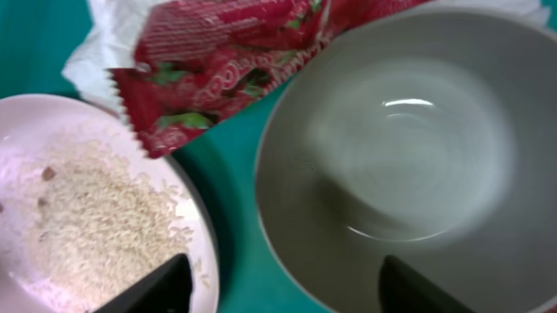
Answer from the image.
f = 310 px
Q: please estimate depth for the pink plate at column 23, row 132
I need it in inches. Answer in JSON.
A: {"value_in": 7.2}
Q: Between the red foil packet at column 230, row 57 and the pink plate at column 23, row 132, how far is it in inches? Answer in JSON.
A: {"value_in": 6.3}
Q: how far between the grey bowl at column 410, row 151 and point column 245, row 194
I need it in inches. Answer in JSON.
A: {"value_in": 3.5}
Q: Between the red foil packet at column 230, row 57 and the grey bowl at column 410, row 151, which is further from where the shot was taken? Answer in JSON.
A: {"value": "grey bowl"}
